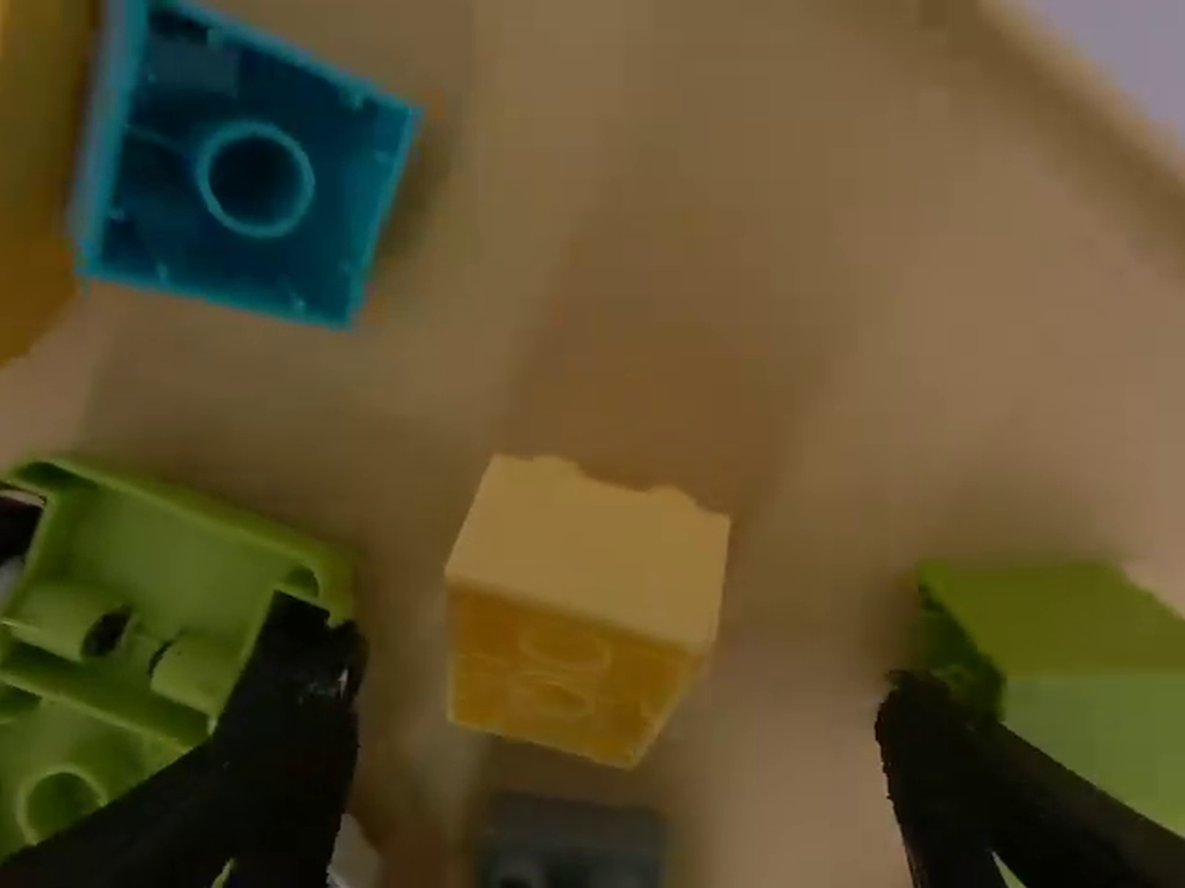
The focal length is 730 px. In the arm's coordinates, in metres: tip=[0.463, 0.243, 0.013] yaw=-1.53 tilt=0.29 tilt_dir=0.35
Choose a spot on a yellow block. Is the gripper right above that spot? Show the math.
Yellow block: pixel (584, 600)
Spot straight below the gripper: (612, 709)
Offset right in the picture: about -0.002 m
Offset up in the picture: about 0.017 m
Picture right, in the arm's axes = (cos(yaw), sin(yaw)) = (cos(-1.53), sin(-1.53)) = (0.041, -0.999)
Picture up, in the arm's axes = (-sin(yaw), cos(yaw)) = (0.999, 0.041)
Move = offset right * picture right + offset up * picture up = -0.002 * (0.041, -0.999) + 0.017 * (0.999, 0.041) = (0.017, 0.003) m
Target = tip + move = (0.463, 0.243) + (0.017, 0.003) = (0.480, 0.246) m
Distance to move = sqrt(0.017^2 + 0.003^2) = 0.017 m
Lined up (within 0.02 m)? 0.017 < 0.02, so yes
